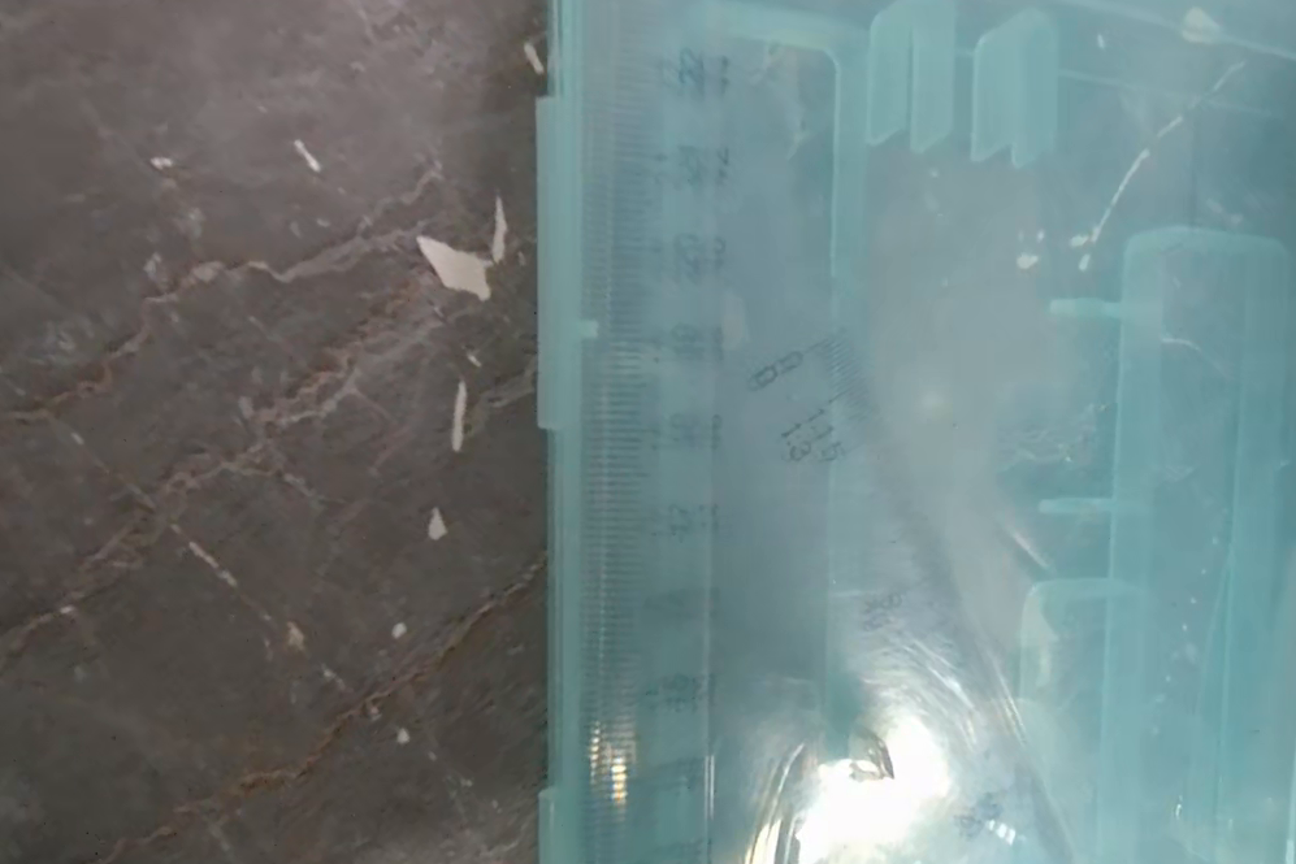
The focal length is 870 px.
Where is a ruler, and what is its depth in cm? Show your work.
Pixel: (684, 406)
Endpoints: (581, 640), (712, 644)
Size in pixels = √((712 − 581)² + (644 − 640)²) = 131 px
Real size ≈ 1.8 cm
Distance = focal length × real size / size in pixels = 870 × 1.8 / 131 = 12.0 cm
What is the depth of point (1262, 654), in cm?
15.8
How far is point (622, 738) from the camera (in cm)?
11.7
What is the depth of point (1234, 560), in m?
0.154
